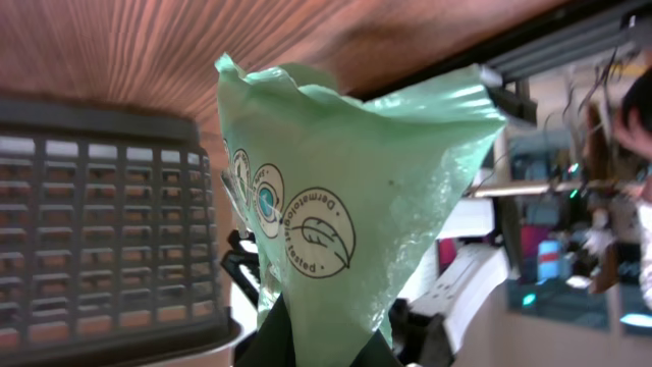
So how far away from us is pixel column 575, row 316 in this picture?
~280.7cm
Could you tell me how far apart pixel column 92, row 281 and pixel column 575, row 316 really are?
~360.2cm
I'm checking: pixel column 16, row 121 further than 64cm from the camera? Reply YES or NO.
NO
